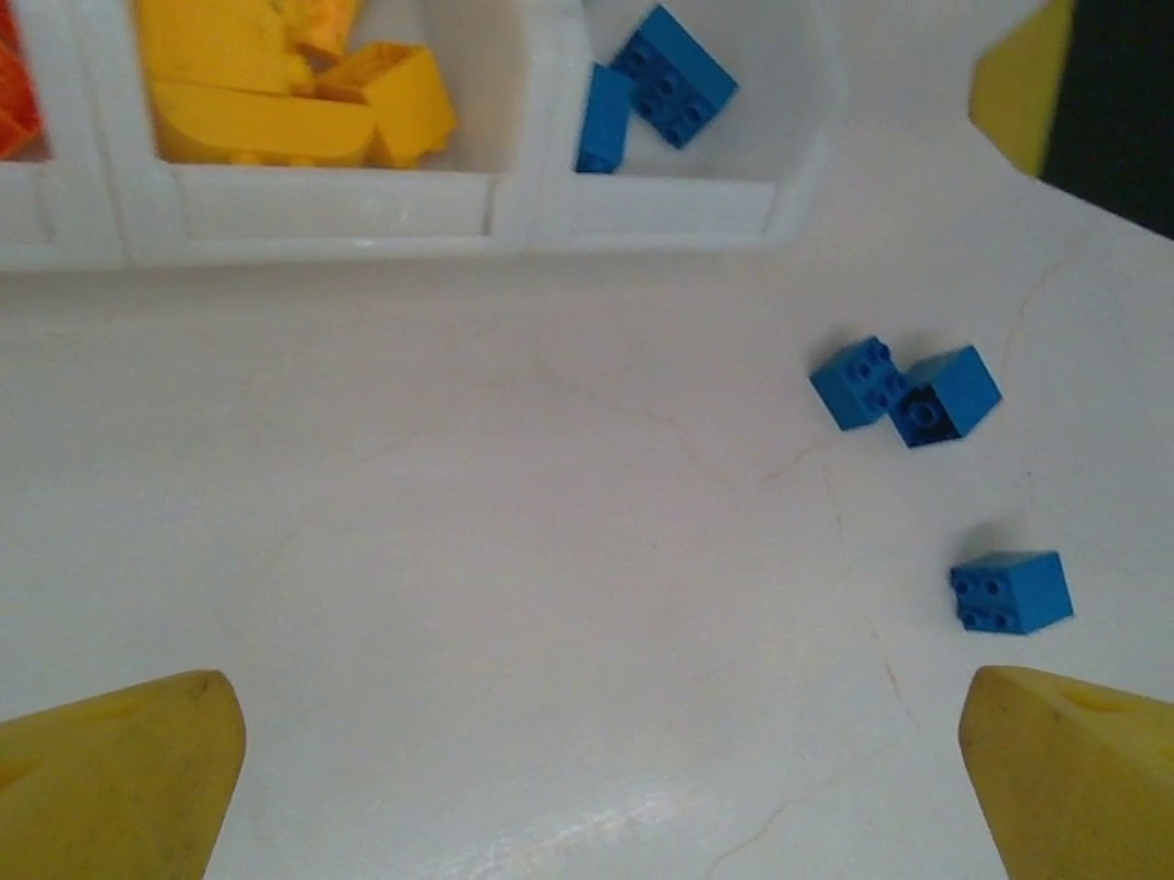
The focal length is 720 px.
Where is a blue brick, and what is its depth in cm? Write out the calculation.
Pixel: (683, 87)
Endpoints: (630, 39), (710, 120)
Apparent size = sqrt((710 - 630)**2 + (120 - 39)**2) = 114 px
Actual size ~ 4.5 cm
Distance = focal length * actual size / apparent size = 720 * 4.5 / 114 = 28.4 cm
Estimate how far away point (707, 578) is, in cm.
29.5
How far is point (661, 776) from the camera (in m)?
0.272
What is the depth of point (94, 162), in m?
0.181
